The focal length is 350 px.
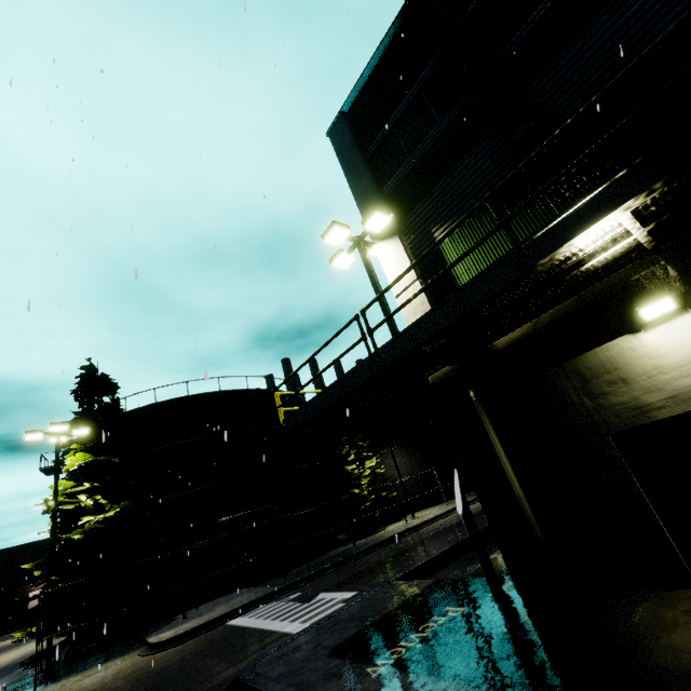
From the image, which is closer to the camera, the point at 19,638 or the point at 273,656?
the point at 273,656

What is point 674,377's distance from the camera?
559 cm

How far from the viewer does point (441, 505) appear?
30.9 meters

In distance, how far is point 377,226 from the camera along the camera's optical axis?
10.4 m

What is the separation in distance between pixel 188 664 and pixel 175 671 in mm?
354

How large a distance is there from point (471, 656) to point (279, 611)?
33.8 ft

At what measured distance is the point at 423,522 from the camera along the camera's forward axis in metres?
22.9

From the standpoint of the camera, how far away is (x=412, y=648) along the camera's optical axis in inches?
249

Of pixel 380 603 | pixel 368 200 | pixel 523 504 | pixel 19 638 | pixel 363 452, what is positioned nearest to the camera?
pixel 523 504

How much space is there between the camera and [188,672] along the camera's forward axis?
9.75 meters

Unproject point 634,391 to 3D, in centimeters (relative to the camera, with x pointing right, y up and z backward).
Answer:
(499, -79, -596)

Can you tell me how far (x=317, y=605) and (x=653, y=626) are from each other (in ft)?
34.9

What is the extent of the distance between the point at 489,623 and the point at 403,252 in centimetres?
857

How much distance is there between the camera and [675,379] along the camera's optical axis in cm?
557

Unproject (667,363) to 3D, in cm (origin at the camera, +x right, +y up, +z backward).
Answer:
(527, -29, -565)

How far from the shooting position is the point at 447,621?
6.96 metres

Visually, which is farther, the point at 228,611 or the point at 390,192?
the point at 228,611

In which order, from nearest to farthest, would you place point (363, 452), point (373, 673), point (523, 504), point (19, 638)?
point (373, 673)
point (523, 504)
point (19, 638)
point (363, 452)

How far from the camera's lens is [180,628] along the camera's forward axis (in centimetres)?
1427

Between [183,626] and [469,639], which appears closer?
[469,639]

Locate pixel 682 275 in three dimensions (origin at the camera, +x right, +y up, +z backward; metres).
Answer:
(5.42, 1.12, -5.55)

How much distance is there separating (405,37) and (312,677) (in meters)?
16.1

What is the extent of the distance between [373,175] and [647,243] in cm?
788
